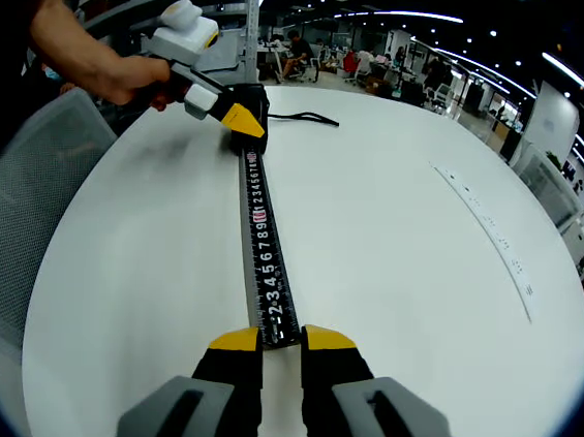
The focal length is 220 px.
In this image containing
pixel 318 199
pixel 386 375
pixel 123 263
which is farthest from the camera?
pixel 318 199

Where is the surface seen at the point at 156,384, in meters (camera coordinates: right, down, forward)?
(-0.088, 0.109, 0.091)

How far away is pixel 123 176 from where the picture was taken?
0.754 feet

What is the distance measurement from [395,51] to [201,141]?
5.929 meters

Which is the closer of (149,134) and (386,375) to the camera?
(386,375)

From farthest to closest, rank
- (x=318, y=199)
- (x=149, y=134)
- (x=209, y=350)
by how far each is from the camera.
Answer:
(x=149, y=134) > (x=318, y=199) > (x=209, y=350)

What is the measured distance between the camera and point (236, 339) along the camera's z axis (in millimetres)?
85

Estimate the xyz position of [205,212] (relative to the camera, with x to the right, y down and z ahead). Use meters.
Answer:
(-0.083, -0.006, 0.199)

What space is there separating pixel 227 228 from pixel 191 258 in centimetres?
4.2

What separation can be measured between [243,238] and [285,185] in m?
0.085

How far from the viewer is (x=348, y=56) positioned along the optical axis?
3.856 metres

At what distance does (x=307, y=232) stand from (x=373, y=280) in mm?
71

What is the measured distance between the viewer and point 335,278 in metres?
0.164

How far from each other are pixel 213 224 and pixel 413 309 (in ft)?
0.620

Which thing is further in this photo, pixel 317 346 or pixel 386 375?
pixel 386 375

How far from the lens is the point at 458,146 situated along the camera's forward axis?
0.444m

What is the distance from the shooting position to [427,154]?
0.351m

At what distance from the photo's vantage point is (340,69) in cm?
427.9

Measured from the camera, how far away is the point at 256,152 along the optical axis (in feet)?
0.816

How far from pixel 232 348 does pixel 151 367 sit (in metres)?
0.085

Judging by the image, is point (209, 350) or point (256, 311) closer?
point (209, 350)

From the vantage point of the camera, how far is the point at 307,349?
0.081 m

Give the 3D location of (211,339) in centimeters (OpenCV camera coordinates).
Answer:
(-5.3, 8.0, 12.2)
